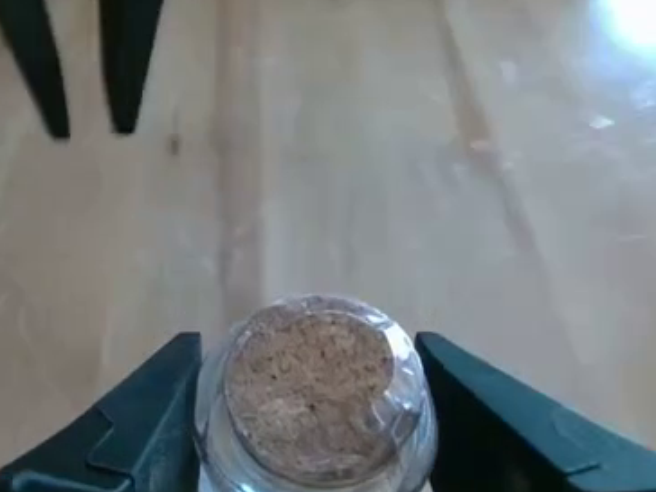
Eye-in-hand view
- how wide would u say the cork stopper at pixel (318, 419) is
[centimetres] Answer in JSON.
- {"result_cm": 2.5}
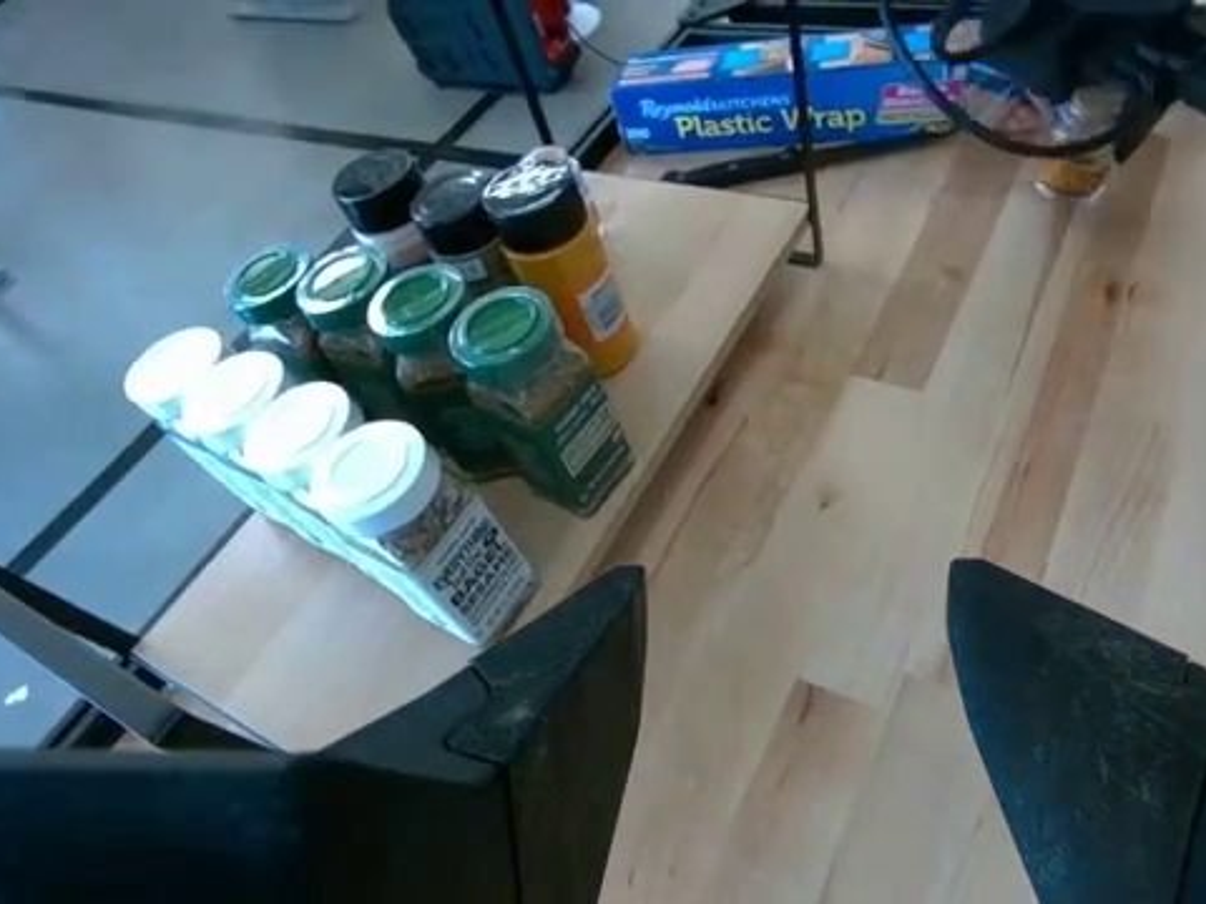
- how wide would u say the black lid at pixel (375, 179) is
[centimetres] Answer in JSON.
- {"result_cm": 4.2}
